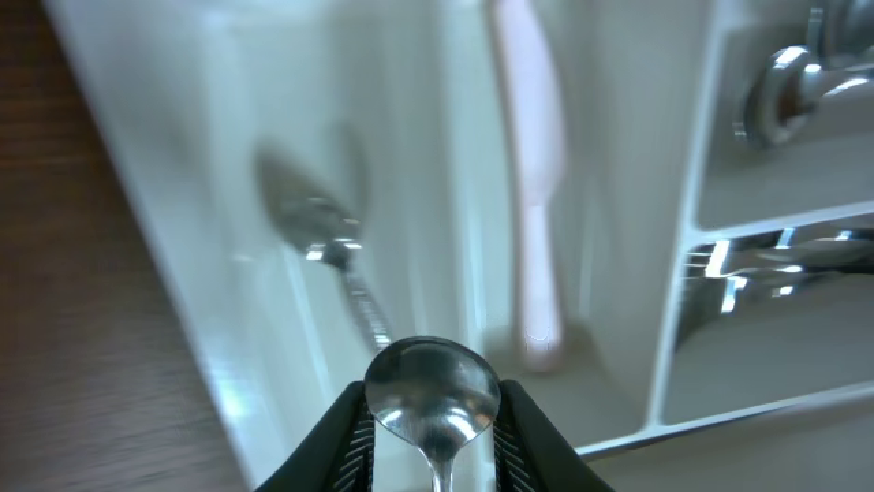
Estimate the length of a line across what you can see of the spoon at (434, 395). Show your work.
Actual size ≈ 2.5 cm
Edges: (394, 344), (470, 439)
Apparent size = √((470 - 394)² + (439 - 344)²) = 122 px
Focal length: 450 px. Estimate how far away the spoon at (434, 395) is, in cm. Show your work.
Depth = focal length · actual size / apparent size = 450 · 2.5 / 122 = 9.2 cm
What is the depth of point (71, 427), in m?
0.206
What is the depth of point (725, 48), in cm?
17.5
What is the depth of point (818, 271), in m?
0.237
